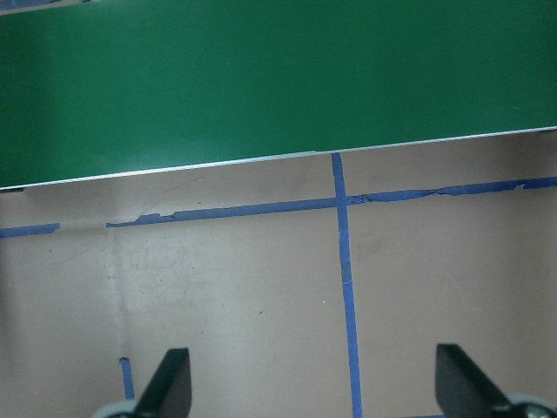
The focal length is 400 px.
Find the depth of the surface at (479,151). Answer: Roughly 40.0 centimetres.
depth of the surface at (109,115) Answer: Roughly 34.9 centimetres.
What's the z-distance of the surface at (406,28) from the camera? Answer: The depth is 33.1 centimetres.
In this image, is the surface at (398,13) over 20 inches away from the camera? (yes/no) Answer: No
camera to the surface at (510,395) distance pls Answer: Depth: 42.2 centimetres.
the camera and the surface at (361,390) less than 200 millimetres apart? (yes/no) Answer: No
